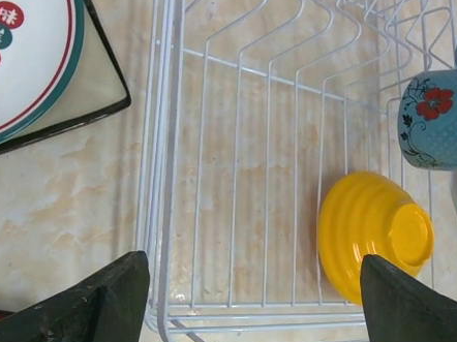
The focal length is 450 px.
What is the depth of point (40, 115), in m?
0.273
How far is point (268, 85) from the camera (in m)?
0.409
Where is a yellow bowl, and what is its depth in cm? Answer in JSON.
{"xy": [373, 223], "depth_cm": 36.5}
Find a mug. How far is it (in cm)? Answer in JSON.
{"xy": [446, 94], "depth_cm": 33.0}
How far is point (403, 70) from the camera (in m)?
0.518
